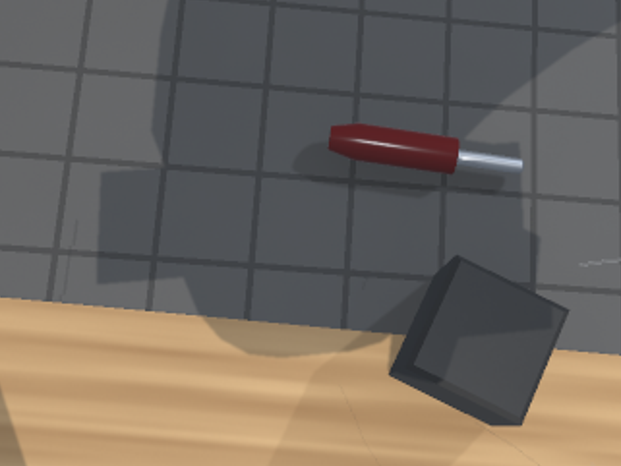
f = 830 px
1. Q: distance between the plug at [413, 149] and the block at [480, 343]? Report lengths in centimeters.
Just about 5.5 centimeters.
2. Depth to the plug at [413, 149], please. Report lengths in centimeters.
That's 20.8 centimeters.
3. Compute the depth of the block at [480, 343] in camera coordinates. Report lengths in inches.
About 7.0 inches.
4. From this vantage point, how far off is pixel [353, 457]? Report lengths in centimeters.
It's 19.9 centimeters away.
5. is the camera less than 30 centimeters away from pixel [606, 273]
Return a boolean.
True
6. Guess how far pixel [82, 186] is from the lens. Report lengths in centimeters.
21.1 centimeters.
